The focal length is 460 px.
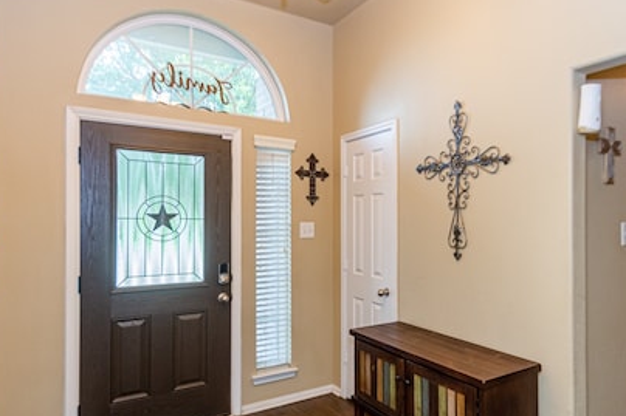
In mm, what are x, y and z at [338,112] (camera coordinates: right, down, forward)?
(230, -791, 3804)

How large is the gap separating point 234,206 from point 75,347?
4.26 ft

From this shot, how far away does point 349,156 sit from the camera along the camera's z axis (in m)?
3.67

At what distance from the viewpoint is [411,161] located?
9.73 ft

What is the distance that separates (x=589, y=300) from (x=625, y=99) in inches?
44.7

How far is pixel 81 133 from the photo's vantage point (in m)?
3.07

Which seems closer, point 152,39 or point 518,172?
point 518,172

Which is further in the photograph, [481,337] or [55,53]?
[55,53]

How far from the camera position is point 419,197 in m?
2.90

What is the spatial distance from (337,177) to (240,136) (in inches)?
32.6

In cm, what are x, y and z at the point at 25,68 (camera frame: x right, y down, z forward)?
(-164, -81, 296)

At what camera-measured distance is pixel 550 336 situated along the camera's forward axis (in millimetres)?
2000

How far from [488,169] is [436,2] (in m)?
1.14

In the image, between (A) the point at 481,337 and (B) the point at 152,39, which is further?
(B) the point at 152,39

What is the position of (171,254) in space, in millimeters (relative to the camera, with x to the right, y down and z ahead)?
(-930, 315, 3276)

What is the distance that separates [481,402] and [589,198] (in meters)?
1.11

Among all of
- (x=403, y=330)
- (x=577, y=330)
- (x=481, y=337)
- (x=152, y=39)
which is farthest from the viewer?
(x=152, y=39)

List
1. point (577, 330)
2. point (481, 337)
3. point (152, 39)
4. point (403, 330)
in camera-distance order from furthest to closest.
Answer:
point (152, 39)
point (403, 330)
point (481, 337)
point (577, 330)

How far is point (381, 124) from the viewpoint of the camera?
323 centimetres

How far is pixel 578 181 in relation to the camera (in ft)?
6.34

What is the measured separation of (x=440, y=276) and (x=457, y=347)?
46cm

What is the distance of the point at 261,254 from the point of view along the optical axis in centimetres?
359

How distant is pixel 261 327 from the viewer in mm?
3584
